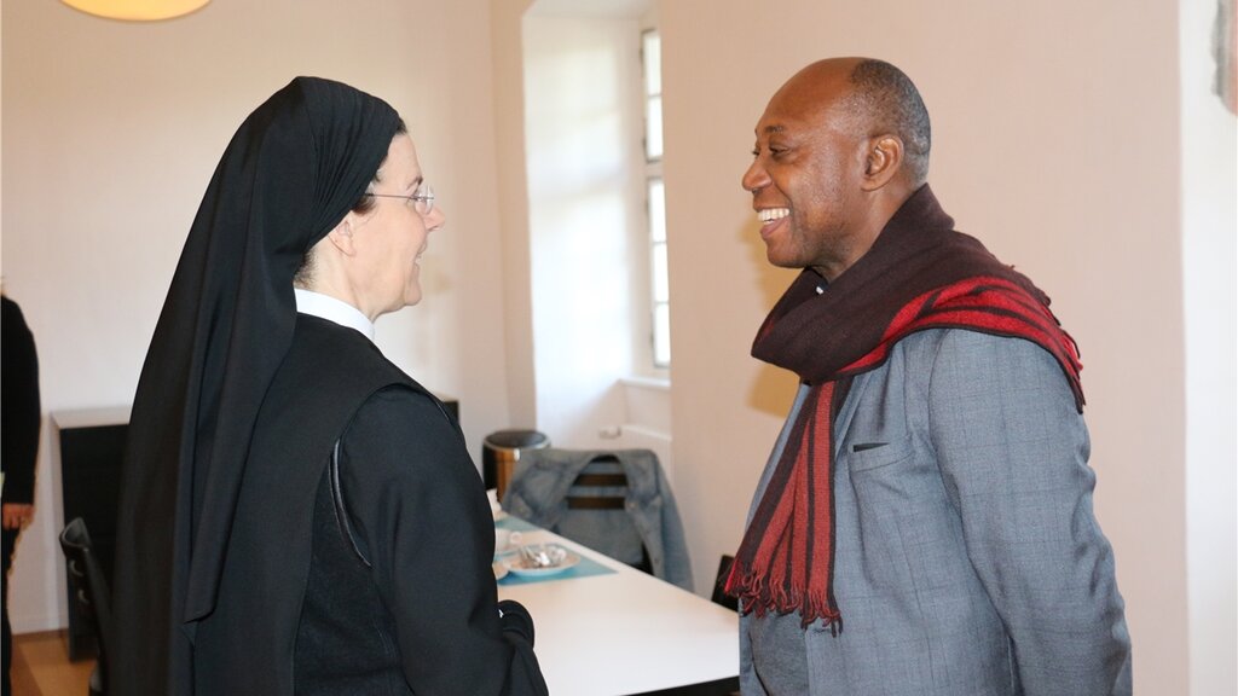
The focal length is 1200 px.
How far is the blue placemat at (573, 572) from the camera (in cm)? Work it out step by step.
Edges: (498, 581), (613, 569)
True size ≈ 32.7 cm
Size in the image = √((613 − 498)² + (581 − 569)²) = 116 px
Depth = focal length × true size ÷ size in the image = 1200 × 32.7 ÷ 116 = 338.3 cm
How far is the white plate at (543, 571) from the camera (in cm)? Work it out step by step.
Edges: (506, 566), (578, 563)
True size ≈ 20.3 cm
Size in the image = √((578 − 506)² + (566 − 563)²) = 72 px
Depth = focal length × true size ÷ size in the image = 1200 × 20.3 ÷ 72 = 338.3 cm
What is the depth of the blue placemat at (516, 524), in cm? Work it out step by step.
Edges: (495, 520), (543, 528)
True size ≈ 17.0 cm
Size in the image = √((543 − 495)² + (528 − 520)²) = 49 px
Depth = focal length × true size ÷ size in the image = 1200 × 17.0 ÷ 49 = 416.3 cm
